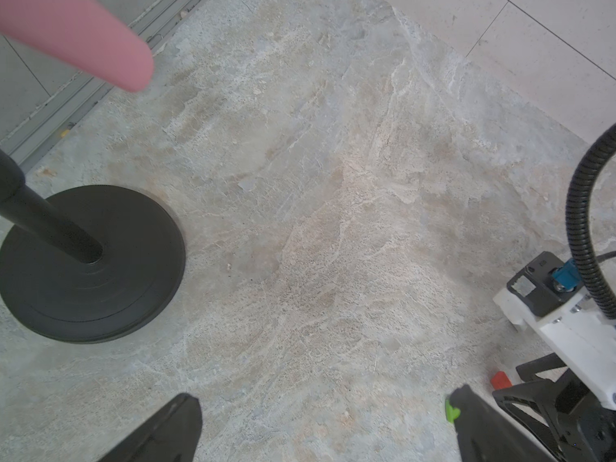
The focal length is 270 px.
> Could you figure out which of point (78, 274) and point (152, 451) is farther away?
Point (78, 274)
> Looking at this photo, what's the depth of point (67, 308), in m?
0.189 m
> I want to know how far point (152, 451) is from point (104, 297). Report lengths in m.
0.160 m
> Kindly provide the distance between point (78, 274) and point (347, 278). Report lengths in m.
0.200 m
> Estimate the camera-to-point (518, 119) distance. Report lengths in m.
0.395 m
